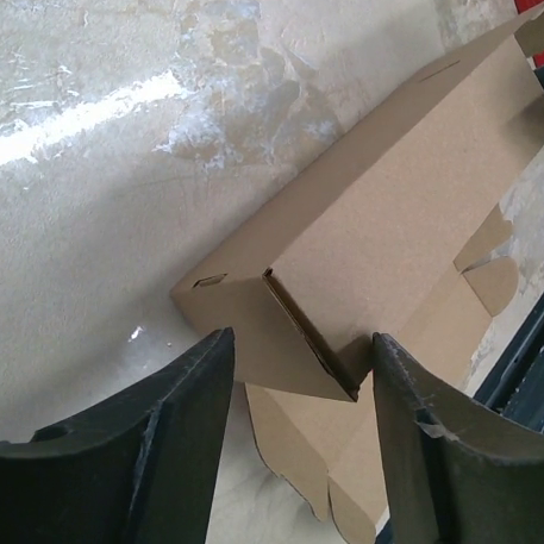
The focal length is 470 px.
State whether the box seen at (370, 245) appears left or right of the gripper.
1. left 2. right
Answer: 2
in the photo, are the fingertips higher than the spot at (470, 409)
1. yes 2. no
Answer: 1
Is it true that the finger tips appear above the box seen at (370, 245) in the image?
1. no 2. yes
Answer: 1
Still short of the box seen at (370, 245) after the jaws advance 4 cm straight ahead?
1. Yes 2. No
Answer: 2
